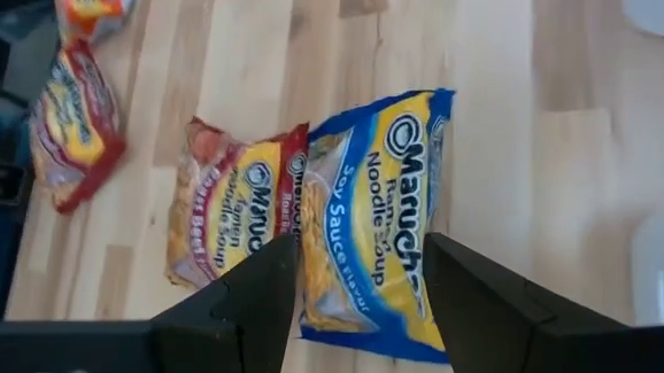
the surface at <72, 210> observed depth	37.1 cm.
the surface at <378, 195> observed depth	19.2 cm.
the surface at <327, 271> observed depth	21.0 cm.
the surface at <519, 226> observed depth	21.2 cm.
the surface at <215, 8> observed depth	34.4 cm.
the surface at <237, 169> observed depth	24.6 cm.
